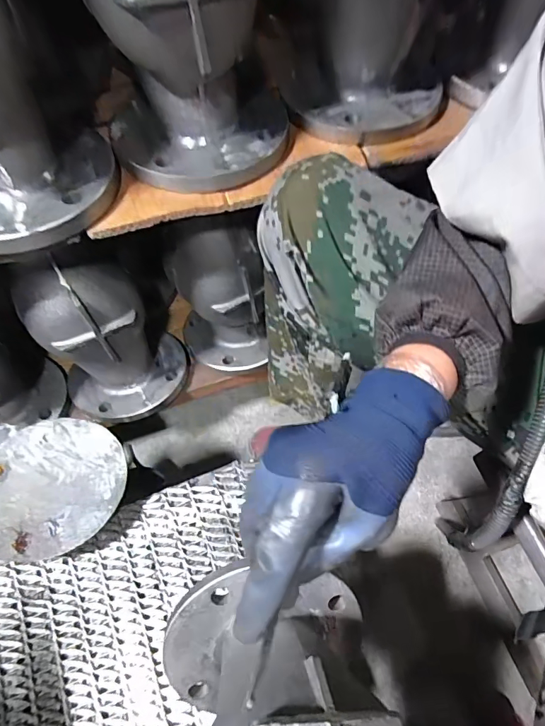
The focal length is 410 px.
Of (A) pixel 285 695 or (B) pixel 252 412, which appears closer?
(A) pixel 285 695

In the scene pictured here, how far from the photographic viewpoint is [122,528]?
0.481m

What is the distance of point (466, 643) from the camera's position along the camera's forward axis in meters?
0.496

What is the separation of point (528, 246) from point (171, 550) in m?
0.445

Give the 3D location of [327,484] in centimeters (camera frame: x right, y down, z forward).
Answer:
(2.9, 6.3, 19.5)

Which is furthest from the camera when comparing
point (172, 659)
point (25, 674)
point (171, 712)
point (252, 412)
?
point (252, 412)

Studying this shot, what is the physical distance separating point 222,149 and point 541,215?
1.029 feet

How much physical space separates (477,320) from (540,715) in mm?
323

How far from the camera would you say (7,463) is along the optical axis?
19.83 inches

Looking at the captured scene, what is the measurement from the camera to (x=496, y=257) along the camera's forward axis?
274 mm

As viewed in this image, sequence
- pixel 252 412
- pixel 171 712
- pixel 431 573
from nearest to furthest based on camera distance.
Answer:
pixel 171 712, pixel 431 573, pixel 252 412

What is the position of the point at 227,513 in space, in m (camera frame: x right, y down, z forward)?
(-0.050, 0.185, 0.475)

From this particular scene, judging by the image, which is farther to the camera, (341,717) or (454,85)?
(454,85)

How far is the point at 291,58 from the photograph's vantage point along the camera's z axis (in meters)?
0.549

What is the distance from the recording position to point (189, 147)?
1.524ft

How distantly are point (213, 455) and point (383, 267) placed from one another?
50.0 centimetres

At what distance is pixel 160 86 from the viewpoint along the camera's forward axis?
44.6cm

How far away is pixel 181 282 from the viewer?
2.002 feet

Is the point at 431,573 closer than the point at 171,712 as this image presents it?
No

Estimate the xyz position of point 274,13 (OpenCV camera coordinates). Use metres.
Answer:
(0.016, -0.378, 0.586)

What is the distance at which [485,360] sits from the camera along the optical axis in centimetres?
25.5

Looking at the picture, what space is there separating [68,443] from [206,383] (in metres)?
0.220

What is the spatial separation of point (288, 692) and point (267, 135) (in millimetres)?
484
